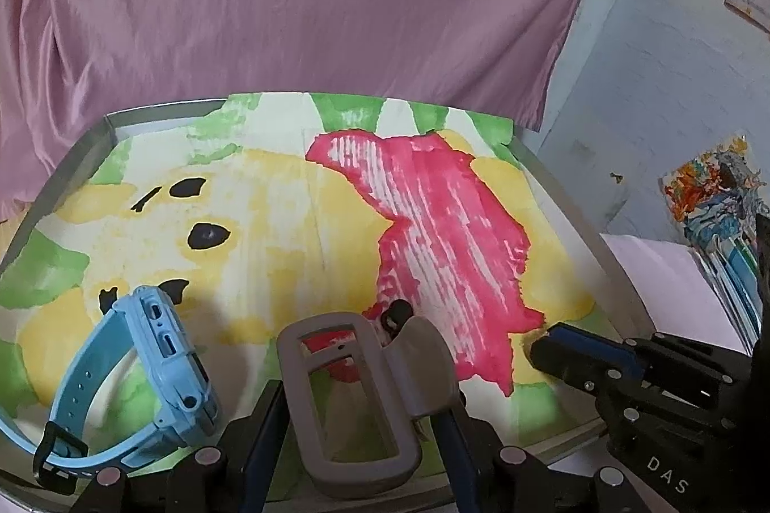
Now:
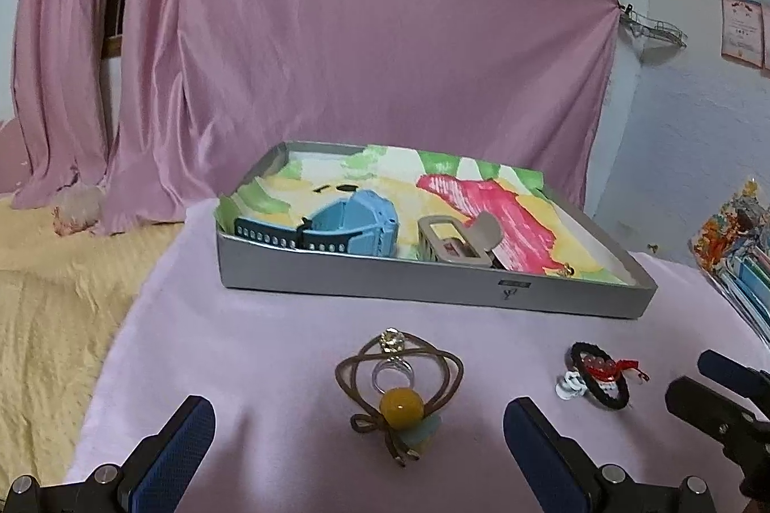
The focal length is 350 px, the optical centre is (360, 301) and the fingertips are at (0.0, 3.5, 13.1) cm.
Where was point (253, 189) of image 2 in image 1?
[29, 252]
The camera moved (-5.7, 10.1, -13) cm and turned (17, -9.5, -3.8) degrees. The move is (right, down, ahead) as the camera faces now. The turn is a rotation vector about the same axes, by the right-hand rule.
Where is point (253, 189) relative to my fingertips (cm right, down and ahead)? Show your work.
In image 1: (29, 252)
Lens distortion: significant, but it mostly cancels in the depth
With the camera's turn undone = (29, 252) rotated by (-17, 9.5, 3.8) degrees = (126, 339)
Parallax in y = 339 - 189 = 150 px
Pixels from centre = 339 - 301 = 38 px
Depth = (focal length * move down - pixels from centre * move ahead) / parallax = (350 * 10.1 - 38 * (-13)) / 150 = (3535 - (-494)) / 150 = 4029 / 150 = 26.9 cm
Right of the camera: about -8.8 cm
Down from the camera: about -9.3 cm
From the fingertips = (right, down, depth) - fingertips = (-8.8, -9.3, 26.9) - (0.0, 3.5, 13.1) = (-8.8, -12.8, 13.8) cm
Would closing now pinch that exact spot? no
